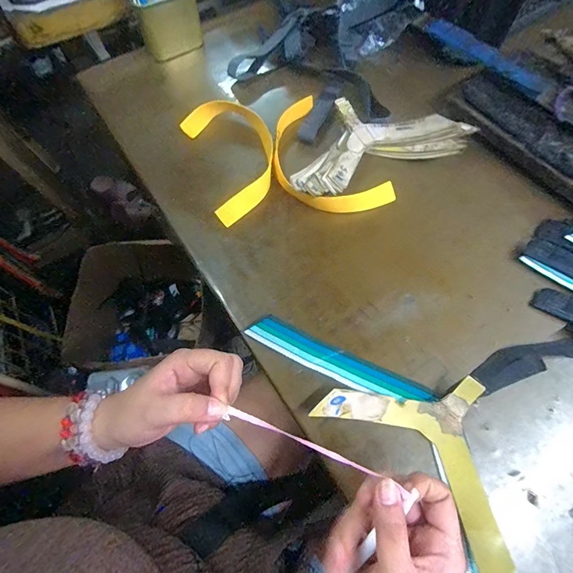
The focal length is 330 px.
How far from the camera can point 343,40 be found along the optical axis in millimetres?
533

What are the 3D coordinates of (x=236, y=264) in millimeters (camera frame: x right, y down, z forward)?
(-61, -27, 402)

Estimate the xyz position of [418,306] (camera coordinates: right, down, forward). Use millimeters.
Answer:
(146, 22, 365)

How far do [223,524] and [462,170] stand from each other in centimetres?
51.1

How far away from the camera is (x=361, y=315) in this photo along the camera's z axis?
1.197ft

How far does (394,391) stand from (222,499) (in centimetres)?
22.4

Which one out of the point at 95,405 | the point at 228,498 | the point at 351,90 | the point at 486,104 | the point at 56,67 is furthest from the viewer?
the point at 56,67

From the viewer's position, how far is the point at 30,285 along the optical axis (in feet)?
2.819

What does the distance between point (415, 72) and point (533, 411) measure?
1.682ft

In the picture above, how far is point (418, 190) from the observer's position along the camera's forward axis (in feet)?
1.430

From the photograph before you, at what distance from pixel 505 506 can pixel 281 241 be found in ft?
1.109

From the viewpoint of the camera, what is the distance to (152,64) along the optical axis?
59.5 centimetres

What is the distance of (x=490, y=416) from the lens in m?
0.318

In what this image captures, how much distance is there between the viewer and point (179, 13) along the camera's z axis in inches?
21.22

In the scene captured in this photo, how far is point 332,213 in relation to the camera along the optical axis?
0.420m

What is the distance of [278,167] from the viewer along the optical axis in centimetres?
43.0

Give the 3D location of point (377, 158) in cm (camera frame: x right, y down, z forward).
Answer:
(12.4, -17.4, 45.1)

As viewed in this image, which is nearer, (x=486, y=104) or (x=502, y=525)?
(x=502, y=525)

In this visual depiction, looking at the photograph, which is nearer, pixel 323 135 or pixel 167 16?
pixel 323 135

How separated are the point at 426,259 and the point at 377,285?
0.071 m

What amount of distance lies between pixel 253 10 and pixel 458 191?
52.7cm

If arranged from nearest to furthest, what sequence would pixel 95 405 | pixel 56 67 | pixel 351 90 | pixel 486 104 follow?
pixel 95 405
pixel 486 104
pixel 351 90
pixel 56 67

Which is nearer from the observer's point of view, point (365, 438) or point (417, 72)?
point (365, 438)
